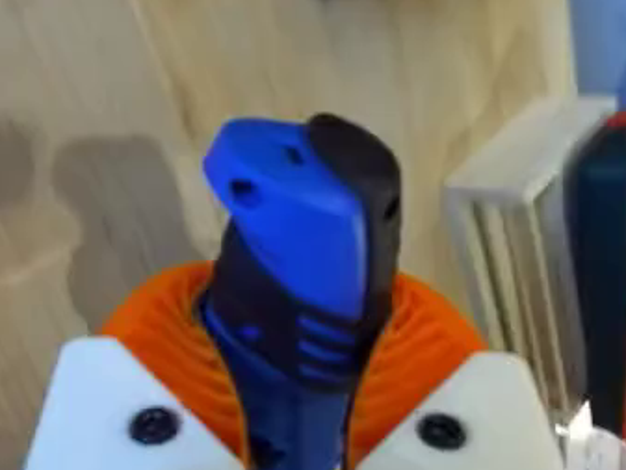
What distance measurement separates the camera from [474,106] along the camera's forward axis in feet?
1.322

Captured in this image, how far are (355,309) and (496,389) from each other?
42 mm

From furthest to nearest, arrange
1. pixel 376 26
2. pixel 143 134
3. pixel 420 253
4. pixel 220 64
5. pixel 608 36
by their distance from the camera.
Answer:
1. pixel 608 36
2. pixel 420 253
3. pixel 376 26
4. pixel 220 64
5. pixel 143 134

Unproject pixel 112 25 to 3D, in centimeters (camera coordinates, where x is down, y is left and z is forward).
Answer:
(-7.4, 7.1, 23.8)

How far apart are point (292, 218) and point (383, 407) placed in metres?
0.047

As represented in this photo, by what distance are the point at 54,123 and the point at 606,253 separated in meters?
0.297

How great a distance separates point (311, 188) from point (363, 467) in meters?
0.063

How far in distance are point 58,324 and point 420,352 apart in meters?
0.147

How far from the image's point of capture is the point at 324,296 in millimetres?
162

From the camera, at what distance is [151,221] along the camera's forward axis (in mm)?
260

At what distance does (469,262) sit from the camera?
409 millimetres

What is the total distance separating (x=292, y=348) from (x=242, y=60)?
152 mm

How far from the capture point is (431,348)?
0.486 feet

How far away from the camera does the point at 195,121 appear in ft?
0.878

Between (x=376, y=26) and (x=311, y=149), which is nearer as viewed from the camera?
(x=311, y=149)

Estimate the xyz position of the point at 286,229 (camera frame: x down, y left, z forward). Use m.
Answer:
(-0.001, 0.006, 0.155)

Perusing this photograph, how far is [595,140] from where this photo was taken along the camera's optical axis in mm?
384

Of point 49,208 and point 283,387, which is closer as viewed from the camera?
point 283,387

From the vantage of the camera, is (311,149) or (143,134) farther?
(143,134)

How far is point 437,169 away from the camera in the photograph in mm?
386

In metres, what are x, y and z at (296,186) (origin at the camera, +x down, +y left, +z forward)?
(-0.011, 0.004, 0.152)

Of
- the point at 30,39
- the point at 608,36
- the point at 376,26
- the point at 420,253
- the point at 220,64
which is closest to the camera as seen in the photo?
the point at 30,39

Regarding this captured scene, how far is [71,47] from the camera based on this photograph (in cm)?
22.9
